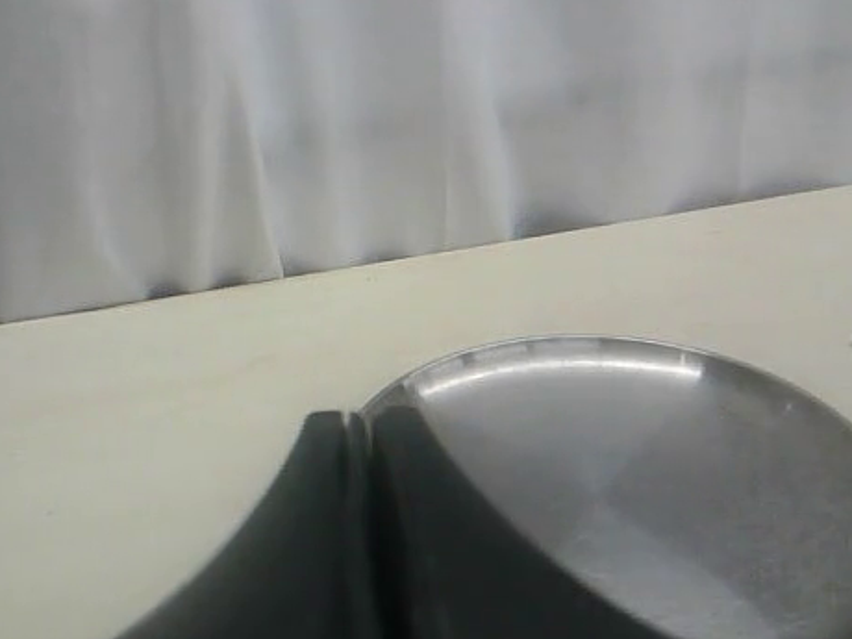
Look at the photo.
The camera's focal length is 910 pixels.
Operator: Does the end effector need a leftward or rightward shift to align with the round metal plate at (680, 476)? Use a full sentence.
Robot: With the gripper as reference, the round metal plate at (680, 476) sits to the right.
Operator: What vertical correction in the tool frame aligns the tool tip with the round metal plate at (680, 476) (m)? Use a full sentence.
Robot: The up/down offset of the round metal plate at (680, 476) from the tool axis, in the gripper frame, is 0.170 meters down.
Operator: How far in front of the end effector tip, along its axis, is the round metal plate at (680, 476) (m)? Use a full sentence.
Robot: Measured along the approach axis, the fingertips are short of the round metal plate at (680, 476) by 0.271 meters.
